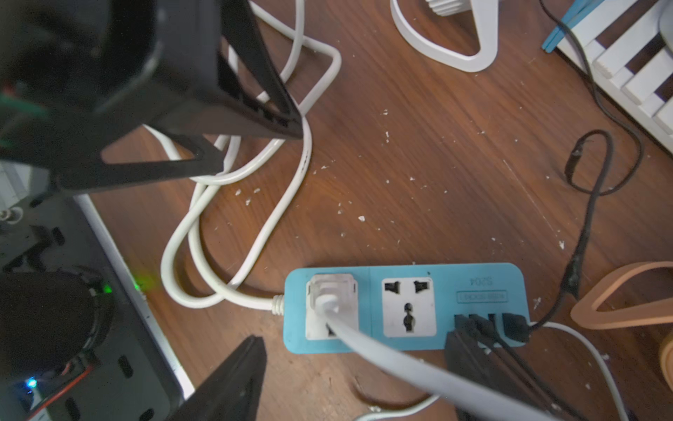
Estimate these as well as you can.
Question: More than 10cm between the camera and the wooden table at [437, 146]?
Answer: Yes.

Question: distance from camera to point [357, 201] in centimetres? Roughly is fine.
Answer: About 20cm.

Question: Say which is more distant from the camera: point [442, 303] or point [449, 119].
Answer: Point [449, 119].

